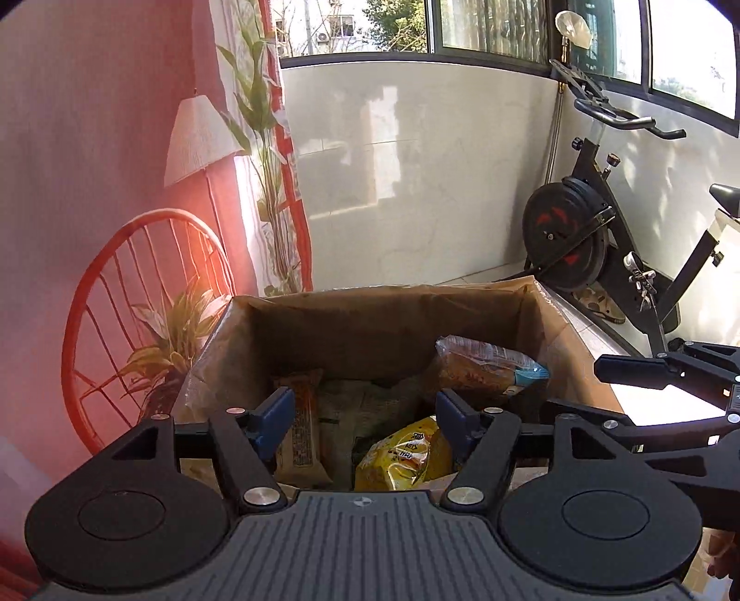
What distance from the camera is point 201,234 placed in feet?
1.61

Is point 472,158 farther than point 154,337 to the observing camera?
Yes

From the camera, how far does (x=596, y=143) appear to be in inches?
37.61

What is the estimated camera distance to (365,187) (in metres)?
1.20

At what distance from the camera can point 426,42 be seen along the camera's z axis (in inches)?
41.24

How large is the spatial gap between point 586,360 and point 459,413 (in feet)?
0.60

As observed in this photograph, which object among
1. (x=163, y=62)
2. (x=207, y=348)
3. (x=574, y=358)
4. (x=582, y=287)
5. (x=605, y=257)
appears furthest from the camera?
(x=582, y=287)

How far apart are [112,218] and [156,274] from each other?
10.5 centimetres

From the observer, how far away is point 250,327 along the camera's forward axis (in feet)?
1.09

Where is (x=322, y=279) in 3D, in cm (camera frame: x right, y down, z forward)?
(-16.0, -12.8, 134.3)

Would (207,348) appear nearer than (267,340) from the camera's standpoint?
Yes

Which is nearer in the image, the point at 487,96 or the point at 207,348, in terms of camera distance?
the point at 207,348

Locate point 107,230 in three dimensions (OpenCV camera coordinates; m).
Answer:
(-0.270, -0.086, 0.284)

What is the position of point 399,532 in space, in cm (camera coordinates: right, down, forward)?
(0.6, 3.8, 5.1)

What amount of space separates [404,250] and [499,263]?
0.59m

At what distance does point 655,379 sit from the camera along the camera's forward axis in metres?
0.15

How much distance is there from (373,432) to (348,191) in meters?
1.02

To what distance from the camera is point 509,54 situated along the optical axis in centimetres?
116.0

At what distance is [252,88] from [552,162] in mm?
1421

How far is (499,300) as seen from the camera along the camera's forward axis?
12.48 inches

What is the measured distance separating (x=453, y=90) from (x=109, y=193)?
4.105 feet

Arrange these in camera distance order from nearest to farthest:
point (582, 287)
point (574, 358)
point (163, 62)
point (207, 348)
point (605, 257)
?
point (574, 358) < point (207, 348) < point (163, 62) < point (605, 257) < point (582, 287)

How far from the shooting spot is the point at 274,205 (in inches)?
32.13
